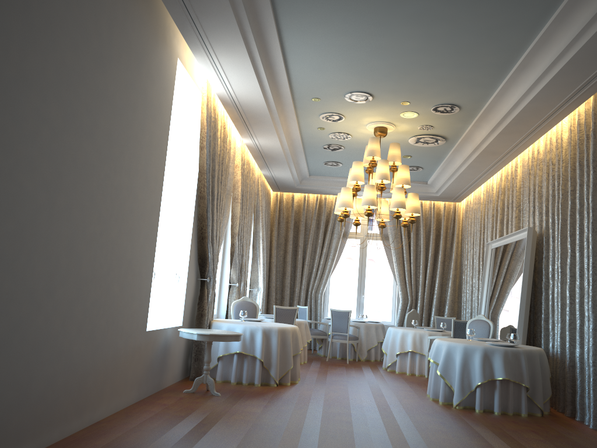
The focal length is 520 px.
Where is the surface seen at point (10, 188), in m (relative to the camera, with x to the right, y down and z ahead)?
(-1.84, -0.23, 3.30)

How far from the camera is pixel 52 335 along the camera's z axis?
390 centimetres

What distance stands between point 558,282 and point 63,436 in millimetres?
6484

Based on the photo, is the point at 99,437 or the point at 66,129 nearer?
the point at 66,129

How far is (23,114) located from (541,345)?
745cm

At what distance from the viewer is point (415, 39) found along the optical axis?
5983mm

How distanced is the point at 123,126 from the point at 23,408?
8.49 ft

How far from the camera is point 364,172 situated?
12185 mm

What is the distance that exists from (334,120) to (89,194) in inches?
208

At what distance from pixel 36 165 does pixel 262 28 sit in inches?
128

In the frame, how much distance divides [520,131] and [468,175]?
2.86m

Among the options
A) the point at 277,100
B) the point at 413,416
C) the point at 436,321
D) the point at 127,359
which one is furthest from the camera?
the point at 436,321

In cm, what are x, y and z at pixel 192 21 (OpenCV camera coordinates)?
(-112, -213, 546)

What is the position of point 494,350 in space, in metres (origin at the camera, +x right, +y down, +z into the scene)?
(2.55, 1.64, 6.73)

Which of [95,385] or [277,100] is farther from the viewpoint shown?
[277,100]

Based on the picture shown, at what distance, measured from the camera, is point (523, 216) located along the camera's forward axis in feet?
29.9

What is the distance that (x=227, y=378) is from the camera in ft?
24.5

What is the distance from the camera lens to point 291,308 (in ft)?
31.1

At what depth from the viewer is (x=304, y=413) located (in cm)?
575

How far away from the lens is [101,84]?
14.5ft

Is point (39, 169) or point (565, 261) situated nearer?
point (39, 169)

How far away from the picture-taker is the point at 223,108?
842cm

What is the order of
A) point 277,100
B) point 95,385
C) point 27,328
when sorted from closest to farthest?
point 27,328 → point 95,385 → point 277,100
